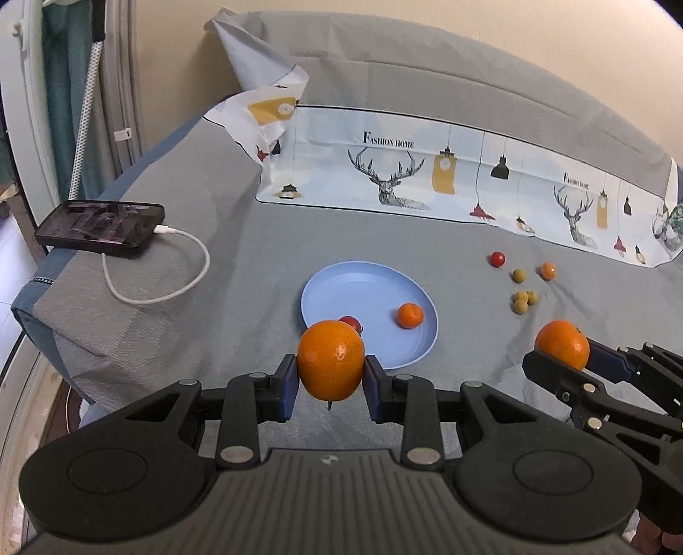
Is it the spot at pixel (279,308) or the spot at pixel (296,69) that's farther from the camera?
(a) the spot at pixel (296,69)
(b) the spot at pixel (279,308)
a
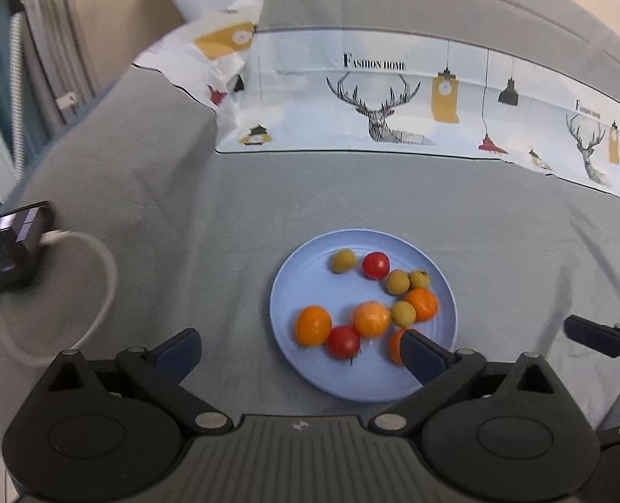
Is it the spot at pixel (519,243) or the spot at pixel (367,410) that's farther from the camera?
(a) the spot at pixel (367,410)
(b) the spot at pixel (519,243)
b
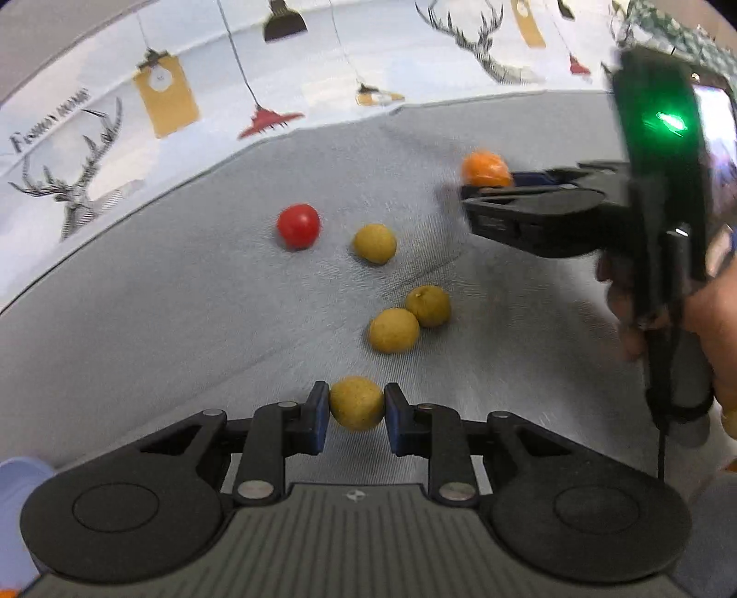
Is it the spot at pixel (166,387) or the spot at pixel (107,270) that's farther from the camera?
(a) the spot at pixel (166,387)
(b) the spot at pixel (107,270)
b
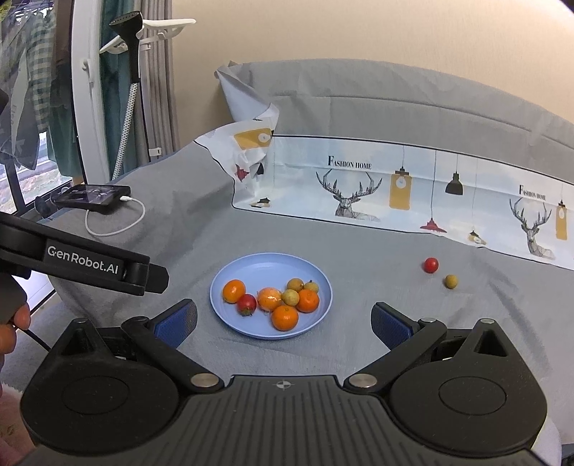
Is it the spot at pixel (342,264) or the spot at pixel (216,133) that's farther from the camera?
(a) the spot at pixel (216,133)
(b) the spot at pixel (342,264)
a
